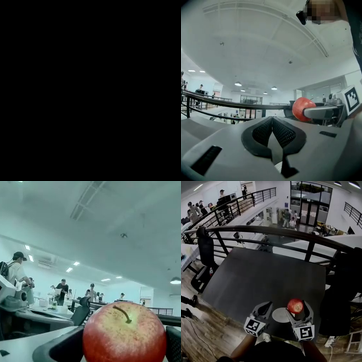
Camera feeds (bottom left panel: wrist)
From where this photo was taken, how far away is the spot at pixel x=122, y=256 (metres)?
=> 3.77
What depth does the camera see the spot at pixel x=79, y=250 at (metres)?
=> 3.32
Please report the distance between the lens and the spot at pixel x=65, y=288. Measure in metres.
=> 4.35
Measured from the camera, is the spot at pixel x=151, y=256 farther than the spot at pixel x=125, y=231? True or false?
=> True.
